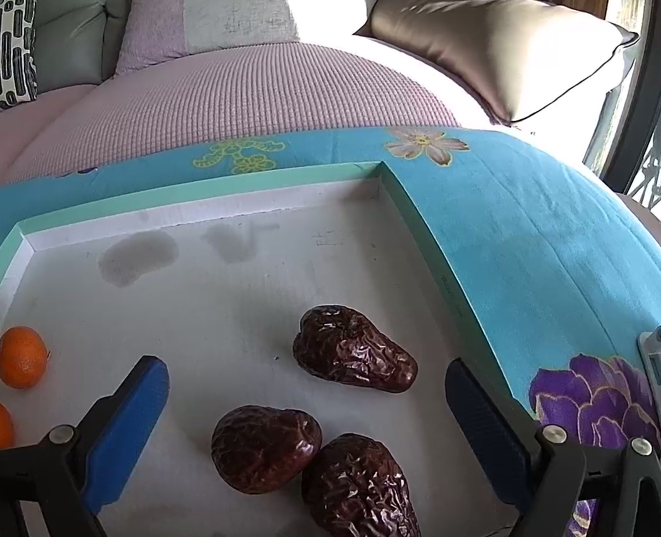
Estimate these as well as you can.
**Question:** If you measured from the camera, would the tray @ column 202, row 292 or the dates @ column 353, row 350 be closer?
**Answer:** The dates

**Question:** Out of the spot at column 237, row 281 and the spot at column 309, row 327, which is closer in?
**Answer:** The spot at column 309, row 327

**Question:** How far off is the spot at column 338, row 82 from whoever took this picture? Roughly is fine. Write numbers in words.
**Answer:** Forty-one centimetres

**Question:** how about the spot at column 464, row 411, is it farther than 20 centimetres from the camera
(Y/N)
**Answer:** N

